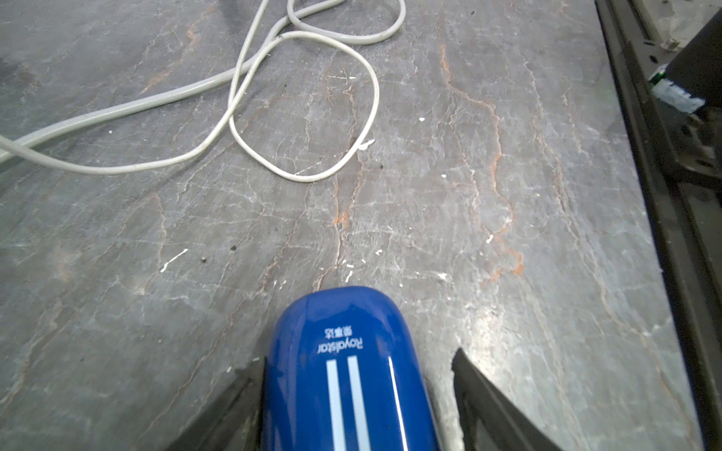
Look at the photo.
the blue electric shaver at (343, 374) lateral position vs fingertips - left by 0.2 inches
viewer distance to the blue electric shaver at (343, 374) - 3.0 inches
